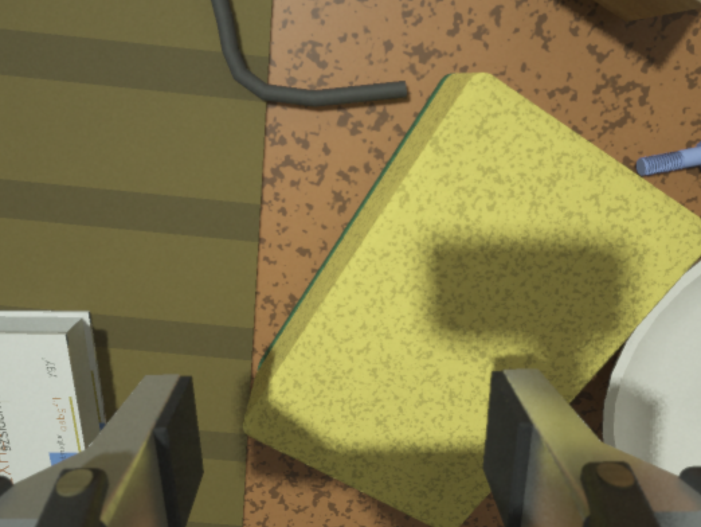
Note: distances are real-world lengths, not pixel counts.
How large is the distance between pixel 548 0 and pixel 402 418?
0.365 ft

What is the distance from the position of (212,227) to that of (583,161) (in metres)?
0.10

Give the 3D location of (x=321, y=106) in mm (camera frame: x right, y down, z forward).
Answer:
(-8, -42, 137)

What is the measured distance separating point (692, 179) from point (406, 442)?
107 mm

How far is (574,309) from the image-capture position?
0.12m

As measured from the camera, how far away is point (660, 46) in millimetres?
135

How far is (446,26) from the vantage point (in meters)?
0.13

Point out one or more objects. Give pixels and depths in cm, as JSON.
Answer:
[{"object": "bolt", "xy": [698, 155], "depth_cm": 13.9}, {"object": "sponge", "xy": [463, 296], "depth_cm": 12.1}]

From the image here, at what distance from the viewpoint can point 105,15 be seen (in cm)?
12.7

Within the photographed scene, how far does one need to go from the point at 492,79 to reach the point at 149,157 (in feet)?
0.30

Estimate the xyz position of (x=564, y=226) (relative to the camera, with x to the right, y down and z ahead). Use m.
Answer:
(0.047, -0.008, 0.116)

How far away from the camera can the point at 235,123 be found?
0.449 ft

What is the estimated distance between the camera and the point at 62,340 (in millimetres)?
141

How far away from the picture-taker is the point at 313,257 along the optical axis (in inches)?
5.98

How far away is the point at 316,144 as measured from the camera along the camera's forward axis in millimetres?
141
